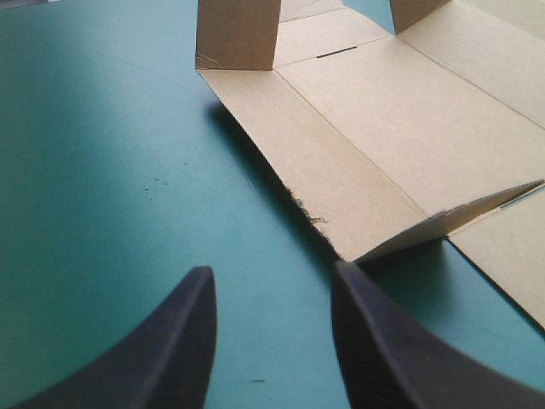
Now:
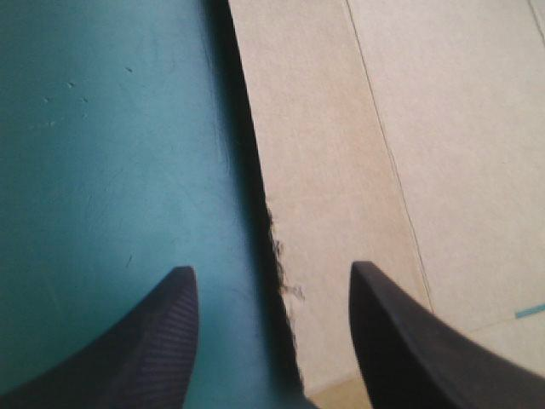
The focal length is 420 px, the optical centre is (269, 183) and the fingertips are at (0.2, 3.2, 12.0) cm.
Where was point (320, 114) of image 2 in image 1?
[301, 140]
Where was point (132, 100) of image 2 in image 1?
[192, 176]
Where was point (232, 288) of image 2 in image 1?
[286, 245]
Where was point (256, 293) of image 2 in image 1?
[303, 242]
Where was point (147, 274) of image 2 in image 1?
[230, 252]
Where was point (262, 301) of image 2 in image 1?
[305, 240]
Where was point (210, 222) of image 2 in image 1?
[258, 217]
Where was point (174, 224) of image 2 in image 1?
[237, 224]
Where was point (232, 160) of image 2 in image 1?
[259, 184]
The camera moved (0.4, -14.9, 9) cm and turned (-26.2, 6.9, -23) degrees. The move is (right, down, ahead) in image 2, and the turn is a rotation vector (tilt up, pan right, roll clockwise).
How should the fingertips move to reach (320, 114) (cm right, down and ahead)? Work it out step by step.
Same point in image 1: (301, 140)
Lens distortion: small
Corrected for the turn = (301, 140) rotated by (26.2, -6.9, 23) degrees = (311, -64)
Parallax in y = -64 − 114 = -178 px
Pixels from centre = -64 − 183 = -247 px
Depth = (focal length × move down − pixels from centre × move ahead) / parallax = (420 × (-14.9) − (-247) × 9) / (-178) = (-6258 − (-2223)) / (-178) = -4035 / (-178) = 22.7 cm
Right of the camera = (x − centre x) × depth / focal length = (320 − 269) × 22.7 / 420 = 2.8 cm
Down from the camera = (y − centre y) × depth / focal length = (114 − 183) × 22.7 / 420 = -3.7 cm
Offset = (right, down, depth) − fingertips = (2.8, -3.7, 22.7) − (0.2, 3.2, 12.0) = (2.6, -6.9, 10.7) cm
Between the fingers? no
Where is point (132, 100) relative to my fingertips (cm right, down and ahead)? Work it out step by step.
Same point in image 1: (192, 176)
Lens distortion: small
Corrected for the turn = (192, 176) rotated by (26.2, -6.9, 23) degrees = (177, -79)
Parallax in y = -79 − 100 = -179 px
Pixels from centre = -79 − 183 = -262 px
Depth = (focal length × move down − pixels from centre × move ahead) / parallax = (420 × (-14.9) − (-262) × 9) / (-179) = (-6258 − (-2358)) / (-179) = -3900 / (-179) = 21.8 cm
Right of the camera = (x − centre x) × depth / focal length = (132 − 269) × 21.8 / 420 = -7.1 cm
Down from the camera = (y − centre y) × depth / focal length = (100 − 183) × 21.8 / 420 = -4.3 cm
Offset = (right, down, depth) − fingertips = (-7.1, -4.3, 21.8) − (0.2, 3.2, 12.0) = (-7.3, -7.5, 9.8) cm
Between the fingers? no
